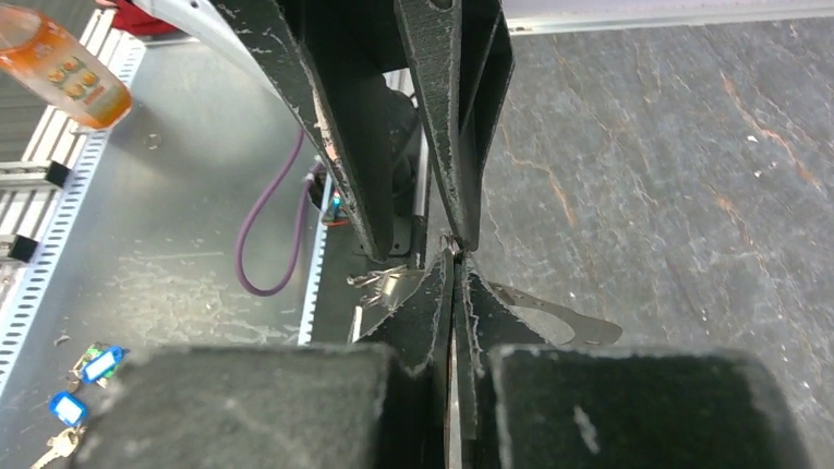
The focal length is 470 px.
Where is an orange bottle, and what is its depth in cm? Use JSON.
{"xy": [46, 59], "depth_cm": 55.5}
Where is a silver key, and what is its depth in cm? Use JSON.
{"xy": [62, 442], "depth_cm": 48.8}
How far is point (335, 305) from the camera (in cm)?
51.7
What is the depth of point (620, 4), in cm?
70.3
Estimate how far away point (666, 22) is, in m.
0.64
